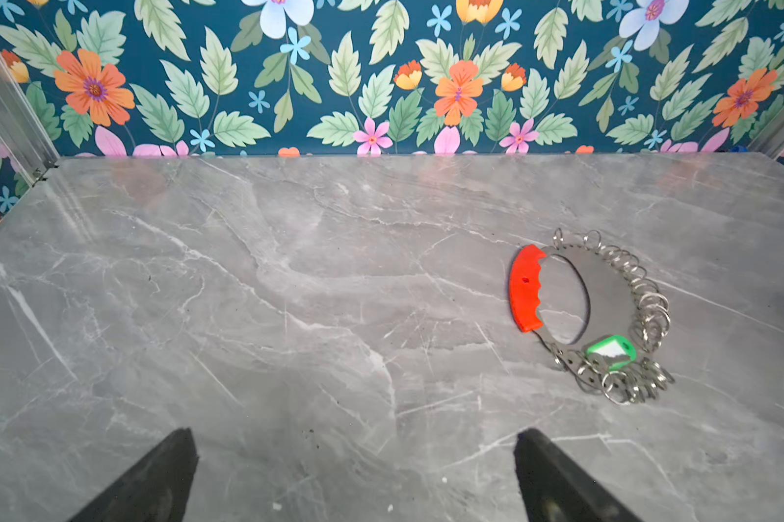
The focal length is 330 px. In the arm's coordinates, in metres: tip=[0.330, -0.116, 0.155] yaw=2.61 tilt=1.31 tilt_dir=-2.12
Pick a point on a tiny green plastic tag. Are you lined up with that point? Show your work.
Tiny green plastic tag: pixel (611, 351)
Spot straight below the gripper: below the image
Gap right in the image ≈ 0.231 m
Gap up in the image ≈ 0.124 m
Image right, in the arm's axes = (cos(yaw), sin(yaw)) = (cos(2.61), sin(2.61)) = (-0.862, 0.507)
Image up, in the arm's axes = (-sin(yaw), cos(yaw)) = (-0.507, -0.862)
Move = gap right × image right + gap up × image up = 0.231 × (-0.862, 0.507) + 0.124 × (-0.507, -0.862) = (-0.262, 0.010) m
Goal = tip + move = (0.330, -0.116) + (-0.262, 0.010) = (0.068, -0.106) m
Length of the move = √((-0.262)² + 0.010²) = 0.262 m
Lined up (within 0.02 m)? 0.262 ≥ 0.02, so no
